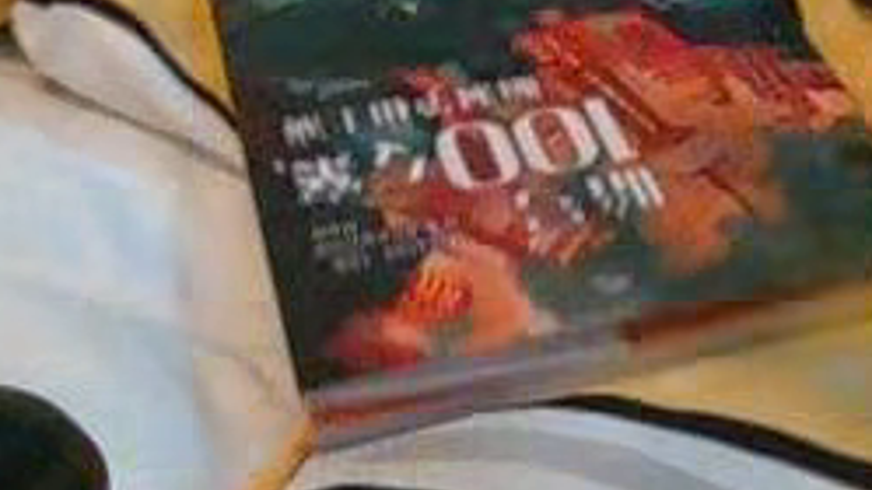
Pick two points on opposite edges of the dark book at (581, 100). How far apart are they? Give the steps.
Actual size ≈ 13.9 cm
Edge pixels: (250, 178), (813, 47)
Size in pixels = √((813 - 250)² + (178 - 47)²) = 578 px
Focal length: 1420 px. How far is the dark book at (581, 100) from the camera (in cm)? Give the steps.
Distance = focal length × actual size / size in pixels = 1420 × 13.9 / 578 = 34.1 cm
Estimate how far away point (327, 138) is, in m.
0.34
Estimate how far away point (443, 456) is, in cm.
27.2
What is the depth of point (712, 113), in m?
0.33
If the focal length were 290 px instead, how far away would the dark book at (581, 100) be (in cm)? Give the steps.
Distance = focal length × actual size / size in pixels = 290 × 13.9 / 578 = 7.0 cm
